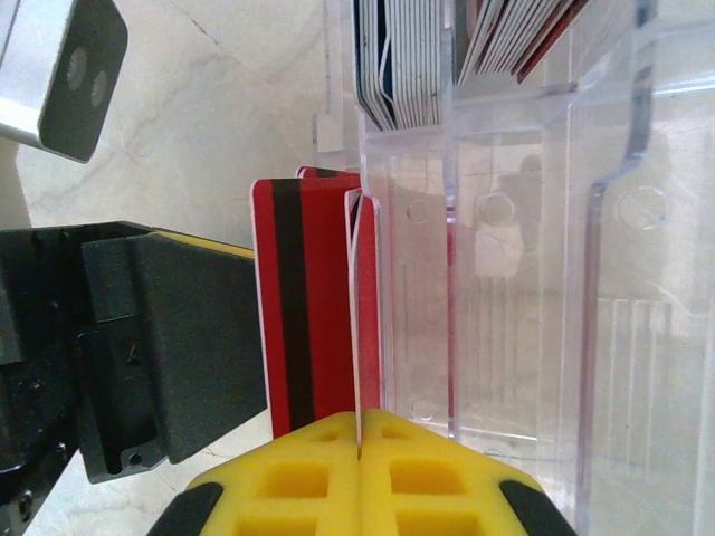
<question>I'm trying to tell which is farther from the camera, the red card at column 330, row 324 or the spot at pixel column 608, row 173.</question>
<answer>The spot at pixel column 608, row 173 is the farther one.</answer>
